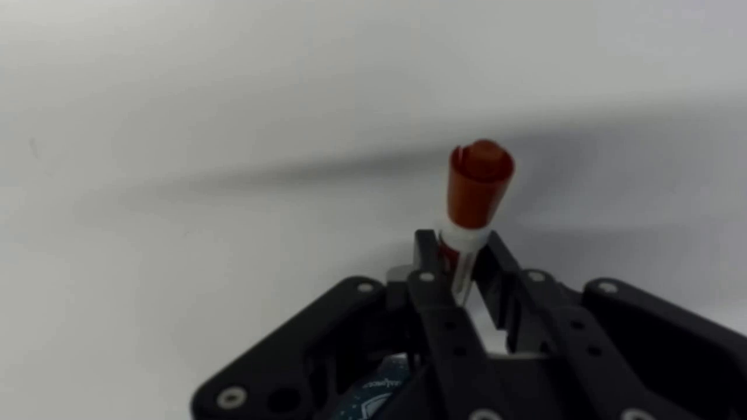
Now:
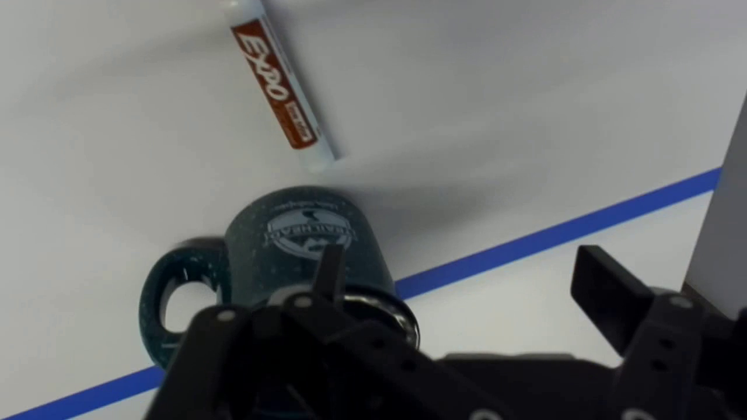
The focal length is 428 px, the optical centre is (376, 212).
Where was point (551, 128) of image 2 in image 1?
hidden
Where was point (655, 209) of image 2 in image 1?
out of view
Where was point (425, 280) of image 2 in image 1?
out of view
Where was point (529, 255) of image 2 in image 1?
out of view
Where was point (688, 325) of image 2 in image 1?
on the gripper
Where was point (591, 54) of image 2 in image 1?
[724, 268]
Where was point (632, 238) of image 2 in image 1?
out of view
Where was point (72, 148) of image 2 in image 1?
[174, 285]
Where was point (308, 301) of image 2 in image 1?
on the gripper
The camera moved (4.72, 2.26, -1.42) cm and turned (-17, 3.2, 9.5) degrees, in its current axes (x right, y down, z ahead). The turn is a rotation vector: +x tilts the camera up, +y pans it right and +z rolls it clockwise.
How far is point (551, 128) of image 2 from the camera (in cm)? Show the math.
Same point in image 1: hidden, so can't triangulate
Depth by eye ≈ 27.9 cm
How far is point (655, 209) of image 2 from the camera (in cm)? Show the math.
Same point in image 1: out of view, so can't triangulate
Depth by eye ≈ 35.5 cm
